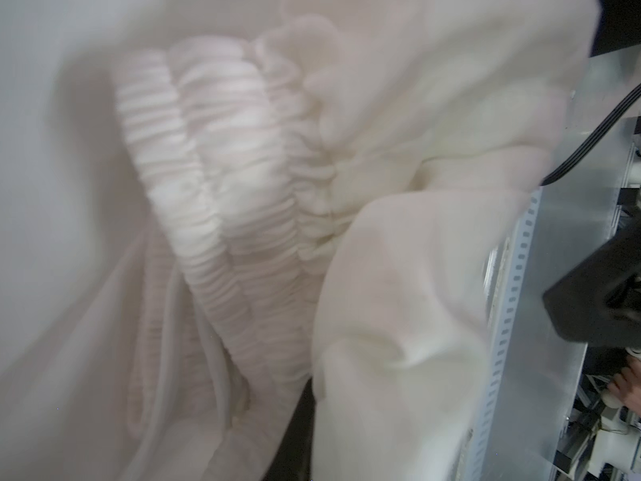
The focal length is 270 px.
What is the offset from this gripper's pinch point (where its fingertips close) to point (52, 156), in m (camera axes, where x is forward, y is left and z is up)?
(-0.032, 0.065, 0.067)

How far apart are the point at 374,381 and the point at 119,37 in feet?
0.307

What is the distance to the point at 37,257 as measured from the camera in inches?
2.68

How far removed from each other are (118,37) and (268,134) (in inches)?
1.50

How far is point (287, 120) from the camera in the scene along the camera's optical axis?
0.219 ft

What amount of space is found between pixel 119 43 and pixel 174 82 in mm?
19

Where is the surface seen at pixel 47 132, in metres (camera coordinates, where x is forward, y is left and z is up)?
(0.062, 0.058, 0.022)

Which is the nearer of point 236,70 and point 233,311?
point 236,70

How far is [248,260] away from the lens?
8.0 cm

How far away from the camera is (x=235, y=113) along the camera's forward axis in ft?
0.202

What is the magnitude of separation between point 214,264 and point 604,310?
0.439ft

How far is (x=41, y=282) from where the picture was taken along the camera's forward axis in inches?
2.77

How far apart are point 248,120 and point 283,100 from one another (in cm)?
1.0

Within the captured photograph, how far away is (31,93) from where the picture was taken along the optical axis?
0.062 m

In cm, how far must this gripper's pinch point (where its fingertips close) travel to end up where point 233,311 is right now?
4.6

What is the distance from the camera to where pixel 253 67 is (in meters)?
0.063

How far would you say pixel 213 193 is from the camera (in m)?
0.066

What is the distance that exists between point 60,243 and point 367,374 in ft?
0.259

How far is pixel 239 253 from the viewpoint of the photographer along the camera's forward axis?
7.8cm

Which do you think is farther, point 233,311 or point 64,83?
point 233,311

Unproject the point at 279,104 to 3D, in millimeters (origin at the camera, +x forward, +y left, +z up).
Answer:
(66, 10, 31)

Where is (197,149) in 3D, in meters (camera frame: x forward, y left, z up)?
(0.061, 0.027, 0.019)
